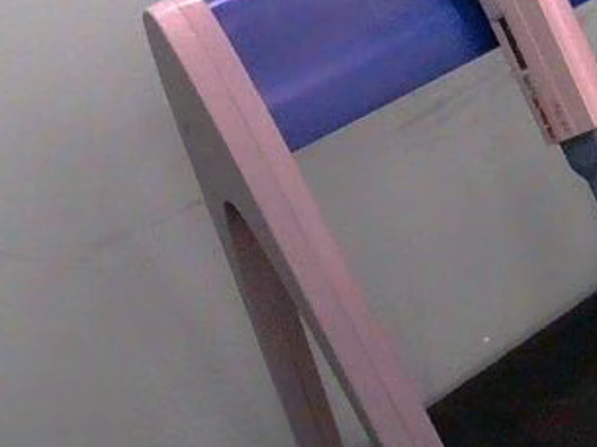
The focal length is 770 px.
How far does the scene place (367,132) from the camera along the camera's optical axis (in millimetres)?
415

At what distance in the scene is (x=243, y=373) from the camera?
42.4cm

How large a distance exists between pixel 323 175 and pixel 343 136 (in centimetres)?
2.3

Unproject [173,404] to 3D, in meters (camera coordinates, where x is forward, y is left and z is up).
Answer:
(0.412, 0.067, -0.096)

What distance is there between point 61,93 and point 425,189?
203 millimetres

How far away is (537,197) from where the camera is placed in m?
0.461

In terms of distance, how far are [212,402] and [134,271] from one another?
88 millimetres

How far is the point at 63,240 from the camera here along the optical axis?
0.371 metres

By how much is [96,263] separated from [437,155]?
0.636 feet

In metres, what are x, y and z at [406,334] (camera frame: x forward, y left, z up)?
(0.442, -0.060, -0.062)

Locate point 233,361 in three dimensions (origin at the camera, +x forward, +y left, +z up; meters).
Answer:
(0.419, 0.035, -0.074)

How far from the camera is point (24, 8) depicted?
339 mm

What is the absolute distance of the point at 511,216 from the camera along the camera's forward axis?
1.498ft

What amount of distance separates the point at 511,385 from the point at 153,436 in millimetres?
189

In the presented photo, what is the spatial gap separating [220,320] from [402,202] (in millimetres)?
118

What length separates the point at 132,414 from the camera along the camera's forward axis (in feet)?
1.330

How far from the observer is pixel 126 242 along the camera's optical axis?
15.05 inches

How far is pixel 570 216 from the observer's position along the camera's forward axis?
1.541 feet
